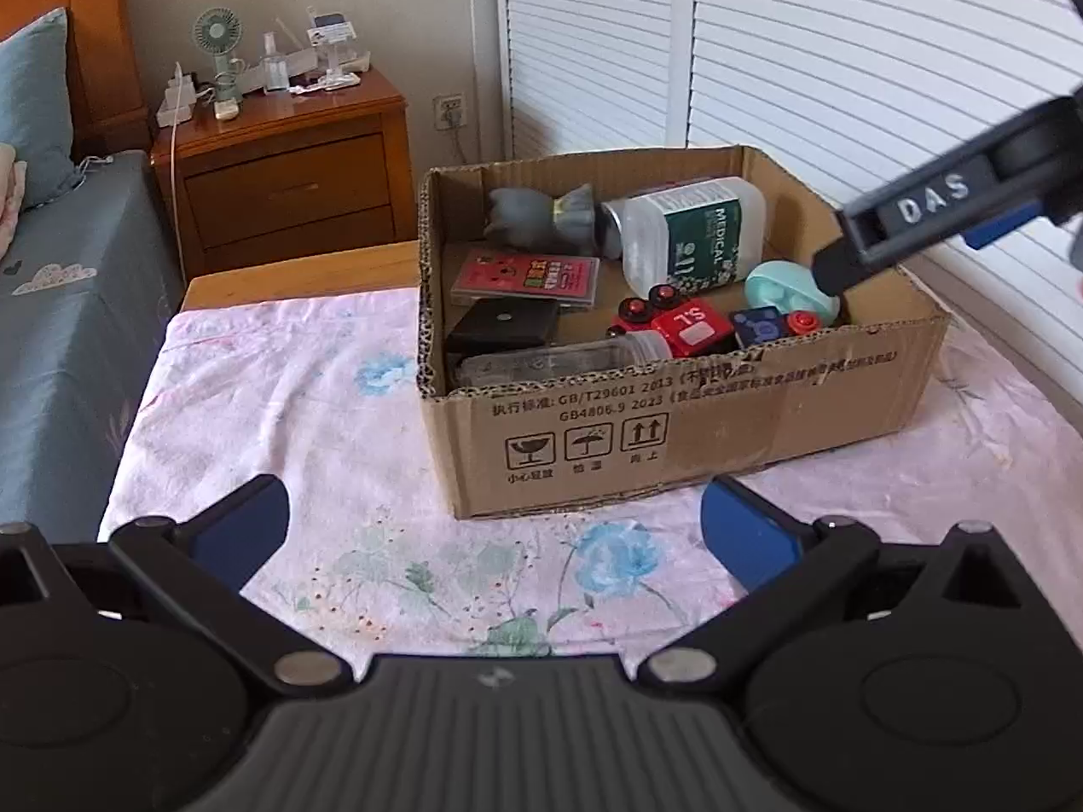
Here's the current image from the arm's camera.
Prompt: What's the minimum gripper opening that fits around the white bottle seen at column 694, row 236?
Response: approximately 2.5 inches

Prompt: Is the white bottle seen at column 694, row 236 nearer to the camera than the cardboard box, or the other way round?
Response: the cardboard box

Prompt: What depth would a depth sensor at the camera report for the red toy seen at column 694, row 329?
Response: approximately 12.3 inches

